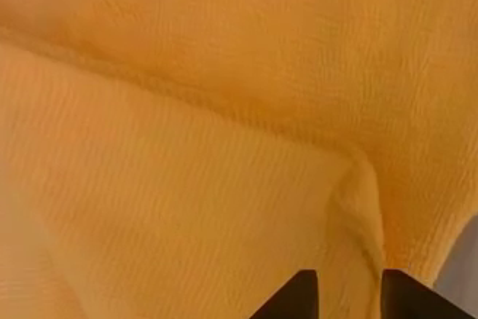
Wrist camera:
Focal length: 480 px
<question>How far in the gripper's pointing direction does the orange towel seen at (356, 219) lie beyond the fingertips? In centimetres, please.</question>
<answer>~3.0 cm.</answer>
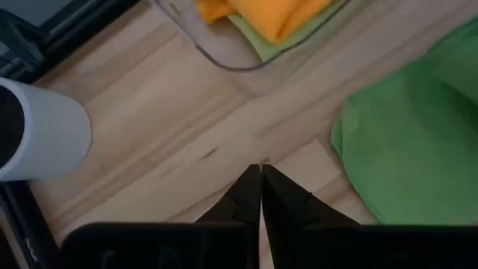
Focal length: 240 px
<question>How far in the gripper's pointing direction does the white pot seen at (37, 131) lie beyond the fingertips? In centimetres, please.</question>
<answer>~11.2 cm.</answer>
